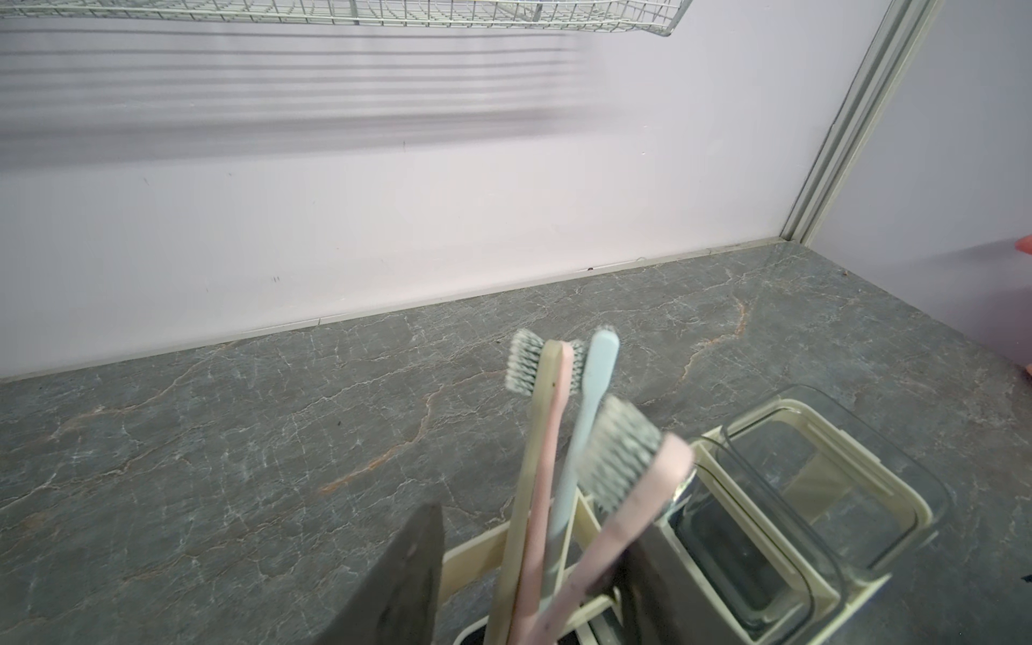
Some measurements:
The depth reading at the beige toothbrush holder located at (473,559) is 14.1 cm.
